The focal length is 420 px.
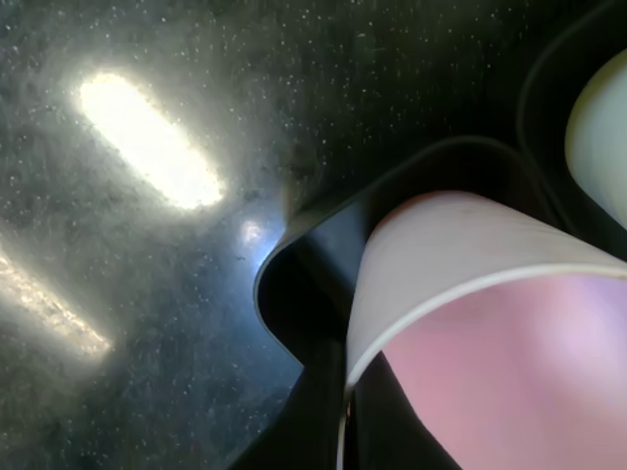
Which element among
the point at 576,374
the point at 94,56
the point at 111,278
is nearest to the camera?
the point at 576,374

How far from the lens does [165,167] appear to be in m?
0.15

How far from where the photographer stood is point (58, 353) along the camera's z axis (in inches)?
7.11

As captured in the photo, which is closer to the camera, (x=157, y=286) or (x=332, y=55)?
(x=332, y=55)

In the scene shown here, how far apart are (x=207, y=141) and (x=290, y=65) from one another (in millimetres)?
39

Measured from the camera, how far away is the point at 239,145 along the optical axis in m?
0.15

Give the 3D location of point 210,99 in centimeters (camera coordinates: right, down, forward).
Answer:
(-3.5, -4.7, 14.7)

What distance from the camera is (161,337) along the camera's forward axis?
18.0 centimetres

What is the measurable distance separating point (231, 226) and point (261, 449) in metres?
0.11

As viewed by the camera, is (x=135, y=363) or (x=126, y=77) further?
(x=135, y=363)

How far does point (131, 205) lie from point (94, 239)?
0.81 inches

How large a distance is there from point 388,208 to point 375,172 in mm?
14

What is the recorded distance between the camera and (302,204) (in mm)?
162

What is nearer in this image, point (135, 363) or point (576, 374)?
point (576, 374)

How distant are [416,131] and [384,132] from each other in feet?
0.04

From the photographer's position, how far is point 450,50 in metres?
0.14

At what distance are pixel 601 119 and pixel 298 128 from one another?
0.09 metres

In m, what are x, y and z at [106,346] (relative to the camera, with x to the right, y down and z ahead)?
(-0.087, 0.047, 0.180)

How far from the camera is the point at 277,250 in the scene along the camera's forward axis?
16.3 centimetres

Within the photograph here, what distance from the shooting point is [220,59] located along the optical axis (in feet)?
0.47

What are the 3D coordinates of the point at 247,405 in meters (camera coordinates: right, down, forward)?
(-0.030, 0.079, 0.196)

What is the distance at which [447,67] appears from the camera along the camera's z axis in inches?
5.71

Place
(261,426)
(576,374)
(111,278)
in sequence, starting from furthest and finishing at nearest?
(261,426) > (111,278) > (576,374)
